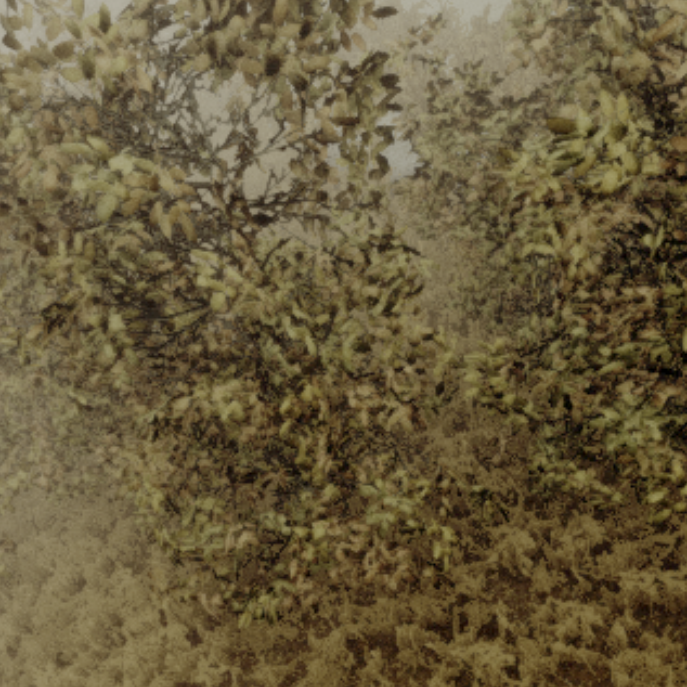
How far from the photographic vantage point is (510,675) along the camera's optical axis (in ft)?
21.6

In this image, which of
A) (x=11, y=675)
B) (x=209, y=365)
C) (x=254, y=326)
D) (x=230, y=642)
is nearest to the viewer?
(x=209, y=365)

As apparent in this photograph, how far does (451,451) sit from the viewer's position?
8405mm

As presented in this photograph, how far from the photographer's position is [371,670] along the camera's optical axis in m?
6.84

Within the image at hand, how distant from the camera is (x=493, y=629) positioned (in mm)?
7008

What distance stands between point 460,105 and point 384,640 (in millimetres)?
5670

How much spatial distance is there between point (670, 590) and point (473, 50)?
38.8ft

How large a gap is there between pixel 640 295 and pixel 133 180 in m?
2.89

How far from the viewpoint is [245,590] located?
6.95m

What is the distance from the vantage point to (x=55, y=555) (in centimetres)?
982

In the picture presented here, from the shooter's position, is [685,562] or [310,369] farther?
[685,562]

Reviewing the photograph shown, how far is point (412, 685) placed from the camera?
21.3 ft

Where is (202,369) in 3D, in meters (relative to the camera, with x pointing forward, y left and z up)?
(5.58, 1.17, -0.24)

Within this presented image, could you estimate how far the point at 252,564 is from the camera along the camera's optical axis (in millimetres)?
8103

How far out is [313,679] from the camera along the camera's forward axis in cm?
660

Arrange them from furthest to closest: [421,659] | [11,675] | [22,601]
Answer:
[22,601] → [11,675] → [421,659]

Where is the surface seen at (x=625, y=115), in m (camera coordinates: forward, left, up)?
(3.11, -1.05, 0.83)

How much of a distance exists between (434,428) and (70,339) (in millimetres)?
5407

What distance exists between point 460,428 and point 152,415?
5.22m

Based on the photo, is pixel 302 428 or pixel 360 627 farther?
pixel 360 627

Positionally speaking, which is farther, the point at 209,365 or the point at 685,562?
the point at 685,562

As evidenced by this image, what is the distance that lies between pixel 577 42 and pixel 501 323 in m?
3.13

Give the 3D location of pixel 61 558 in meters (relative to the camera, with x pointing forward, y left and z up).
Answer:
(9.34, 4.16, -3.16)
